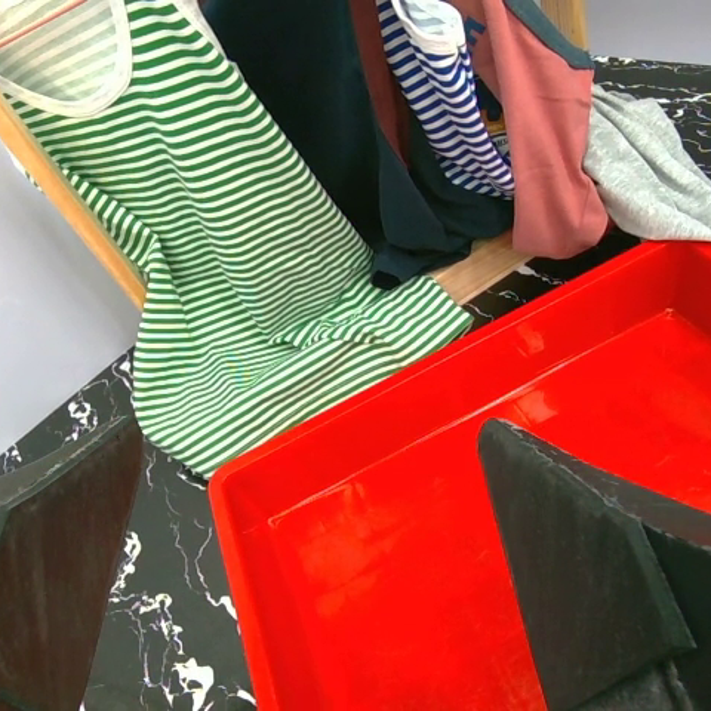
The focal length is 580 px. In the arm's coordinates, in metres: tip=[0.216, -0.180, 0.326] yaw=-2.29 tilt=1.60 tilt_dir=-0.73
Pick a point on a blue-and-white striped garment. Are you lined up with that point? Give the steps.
Blue-and-white striped garment: pixel (434, 74)
Spot straight below the gripper: (490, 698)
Offset right in the image ≈ 0.056 m (as if seen from straight overhead; perspective puts the point's pixel left of the landing spot)
Offset up in the image ≈ 0.303 m
Image right, in the arm's axes = (cos(yaw), sin(yaw)) = (cos(-2.29), sin(-2.29)) = (-0.659, -0.752)
Image up, in the arm's axes = (-sin(yaw), cos(yaw)) = (0.752, -0.659)
Move = offset right × image right + offset up × image up = 0.056 × (-0.659, -0.752) + 0.303 × (0.752, -0.659) = (0.191, -0.242) m
Target = tip + move = (0.216, -0.180) + (0.191, -0.242) = (0.407, -0.422) m
Length of the move = √(0.191² + (-0.242)²) = 0.308 m
Lined up (within 0.02 m)? 0.308 ≥ 0.02, so no
